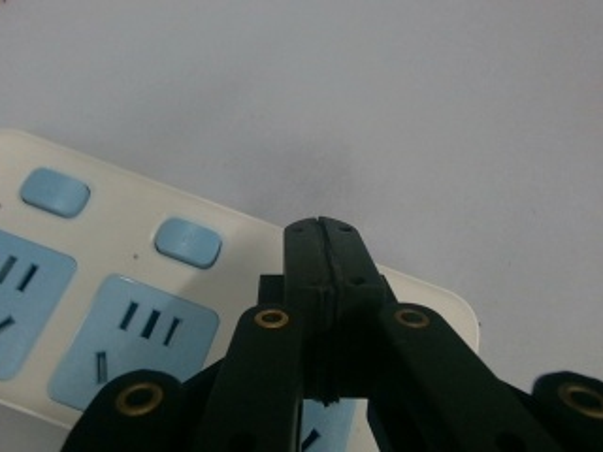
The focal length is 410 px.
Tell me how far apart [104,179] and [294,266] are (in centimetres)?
7.1

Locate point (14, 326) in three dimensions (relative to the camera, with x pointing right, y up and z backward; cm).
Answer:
(-7.4, -2.6, -10.1)

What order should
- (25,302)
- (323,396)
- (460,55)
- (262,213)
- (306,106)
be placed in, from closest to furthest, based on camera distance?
1. (323,396)
2. (25,302)
3. (262,213)
4. (306,106)
5. (460,55)

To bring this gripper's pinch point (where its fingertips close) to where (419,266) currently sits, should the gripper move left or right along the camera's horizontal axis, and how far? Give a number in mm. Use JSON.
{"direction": "right", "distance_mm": 44}

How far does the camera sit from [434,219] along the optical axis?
176 millimetres

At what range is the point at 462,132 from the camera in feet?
0.65

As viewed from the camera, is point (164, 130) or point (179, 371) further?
point (164, 130)

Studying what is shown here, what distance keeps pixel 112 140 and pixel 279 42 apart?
9.2cm

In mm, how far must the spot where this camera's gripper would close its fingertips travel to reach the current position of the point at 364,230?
58

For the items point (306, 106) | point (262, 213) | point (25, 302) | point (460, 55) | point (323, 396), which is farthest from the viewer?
point (460, 55)

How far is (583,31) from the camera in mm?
243

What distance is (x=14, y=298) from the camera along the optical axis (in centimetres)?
10.4

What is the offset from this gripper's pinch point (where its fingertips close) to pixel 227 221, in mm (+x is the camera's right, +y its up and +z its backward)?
(-26, 9, -10)

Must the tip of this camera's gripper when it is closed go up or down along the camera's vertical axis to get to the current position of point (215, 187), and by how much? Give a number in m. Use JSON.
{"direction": "up", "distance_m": 0.023}

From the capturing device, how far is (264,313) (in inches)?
2.88

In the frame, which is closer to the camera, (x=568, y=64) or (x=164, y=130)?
(x=164, y=130)

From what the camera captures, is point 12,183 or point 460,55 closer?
point 12,183

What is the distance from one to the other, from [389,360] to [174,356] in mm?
62

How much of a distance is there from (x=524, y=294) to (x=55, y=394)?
16.9 centimetres

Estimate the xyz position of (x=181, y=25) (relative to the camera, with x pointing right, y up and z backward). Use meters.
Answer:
(-0.056, 0.094, -0.188)

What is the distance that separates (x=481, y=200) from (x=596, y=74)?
0.390ft

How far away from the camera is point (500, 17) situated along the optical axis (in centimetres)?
23.4

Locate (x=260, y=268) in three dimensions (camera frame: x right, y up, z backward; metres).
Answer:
(-0.012, -0.012, -0.120)

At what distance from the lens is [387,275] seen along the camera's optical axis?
122 millimetres

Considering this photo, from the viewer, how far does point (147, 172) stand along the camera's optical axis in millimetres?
158

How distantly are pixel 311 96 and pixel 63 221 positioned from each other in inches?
4.68

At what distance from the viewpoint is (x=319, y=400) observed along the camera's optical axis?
0.08 metres
